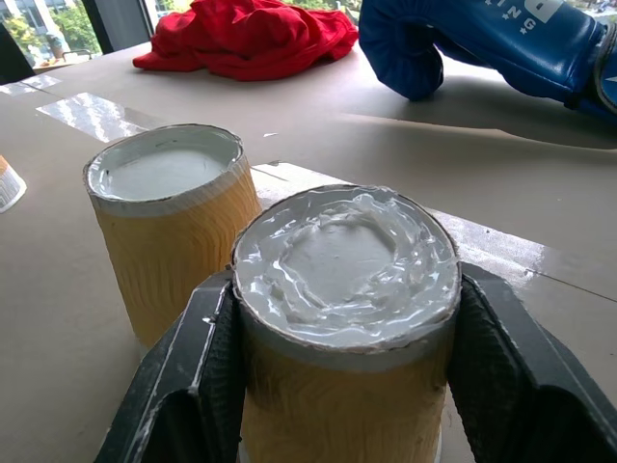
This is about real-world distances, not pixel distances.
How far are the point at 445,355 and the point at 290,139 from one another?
0.247 meters

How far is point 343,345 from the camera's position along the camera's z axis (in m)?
0.068

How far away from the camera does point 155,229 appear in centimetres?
10.8

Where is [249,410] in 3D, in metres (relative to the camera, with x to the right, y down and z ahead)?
(-0.013, 0.041, 0.089)

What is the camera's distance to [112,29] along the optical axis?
100.0 centimetres

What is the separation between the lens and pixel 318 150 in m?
0.283

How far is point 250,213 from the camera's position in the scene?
0.410 ft

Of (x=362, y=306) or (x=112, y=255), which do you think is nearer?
(x=362, y=306)

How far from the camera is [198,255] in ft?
0.376

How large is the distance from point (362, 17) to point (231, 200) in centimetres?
25.0

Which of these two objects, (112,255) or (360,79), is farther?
(360,79)

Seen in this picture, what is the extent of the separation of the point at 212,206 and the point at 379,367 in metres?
0.065

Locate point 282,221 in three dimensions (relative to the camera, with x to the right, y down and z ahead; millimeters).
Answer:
(-5, -3, 99)

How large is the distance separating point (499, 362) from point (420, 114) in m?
0.295

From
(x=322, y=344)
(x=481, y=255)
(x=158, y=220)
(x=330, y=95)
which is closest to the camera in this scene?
(x=322, y=344)

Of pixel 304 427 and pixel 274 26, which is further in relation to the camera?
pixel 274 26

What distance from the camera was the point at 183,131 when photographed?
13.4 cm

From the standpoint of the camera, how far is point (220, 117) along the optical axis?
0.355 meters

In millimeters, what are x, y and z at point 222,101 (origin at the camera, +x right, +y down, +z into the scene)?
(-81, -130, 385)

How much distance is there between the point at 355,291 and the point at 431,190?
17.0cm

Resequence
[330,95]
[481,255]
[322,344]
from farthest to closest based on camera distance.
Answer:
[330,95], [481,255], [322,344]

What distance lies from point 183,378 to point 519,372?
53 millimetres

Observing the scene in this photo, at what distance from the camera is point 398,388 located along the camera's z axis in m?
0.073
